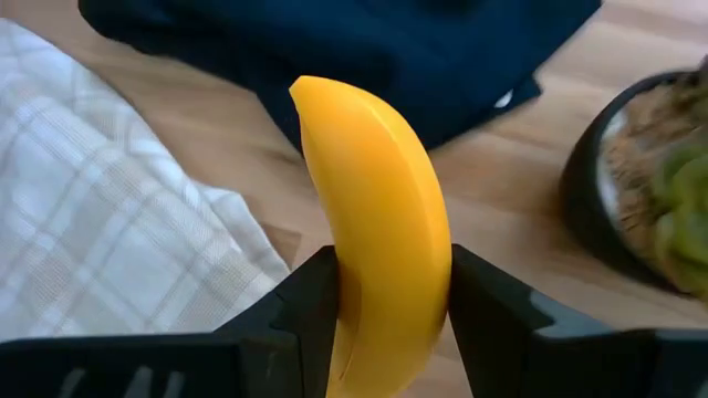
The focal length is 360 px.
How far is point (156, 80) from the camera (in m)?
0.229
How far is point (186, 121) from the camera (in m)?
0.223
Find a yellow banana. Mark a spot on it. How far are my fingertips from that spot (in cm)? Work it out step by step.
Where the fingertips would meet: at (395, 261), depth ≈ 10.9 cm
Yellow banana: at (376, 199), depth ≈ 8.5 cm
Ahead = object depth − fingertip depth = 8.5 − 10.9 = -2.4 cm
Right of the fingertips ≈ -0.7 cm
Down from the fingertips ≈ -1.9 cm
Distance = √(ahead² + right² + down²) = √((-2.4)² + (-0.7)² + (-1.9)²) = 3.1 cm
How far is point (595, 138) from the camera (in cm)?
15.5
